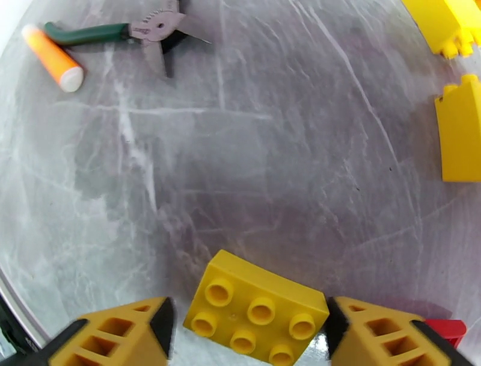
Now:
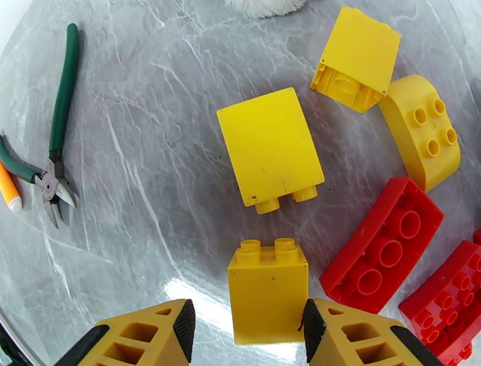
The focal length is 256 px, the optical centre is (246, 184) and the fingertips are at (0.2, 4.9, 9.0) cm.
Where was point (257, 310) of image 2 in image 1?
out of view
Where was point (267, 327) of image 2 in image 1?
out of view
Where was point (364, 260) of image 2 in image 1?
out of view
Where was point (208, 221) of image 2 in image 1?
[403, 64]
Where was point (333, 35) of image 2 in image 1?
out of view
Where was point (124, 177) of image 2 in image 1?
[296, 15]
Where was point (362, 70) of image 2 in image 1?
out of view
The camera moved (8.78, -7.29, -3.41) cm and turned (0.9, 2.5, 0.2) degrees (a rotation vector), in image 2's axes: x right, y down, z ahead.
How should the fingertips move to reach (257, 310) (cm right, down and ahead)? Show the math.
Same point in image 1: out of view, so can't triangulate
Depth by eye ≈ 9.5 cm
Right of the camera ≈ 0.4 cm
Down from the camera ≈ 5.1 cm
From the fingertips = (right, down, depth) - fingertips = (0.4, 5.1, 9.5) - (0.2, 4.9, 9.0) = (0.2, 0.2, 0.5) cm
Between the fingers? yes
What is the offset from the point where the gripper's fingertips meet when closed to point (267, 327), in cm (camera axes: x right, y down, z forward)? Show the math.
Same point in image 1: out of view, so can't triangulate
Depth by eye ≈ 9.4 cm
Right of the camera ≈ 0.9 cm
Down from the camera ≈ 6.0 cm
From the fingertips = (right, down, depth) - fingertips = (0.9, 6.0, 9.4) - (0.2, 4.9, 9.0) = (0.7, 1.1, 0.4) cm
Between the fingers? maybe
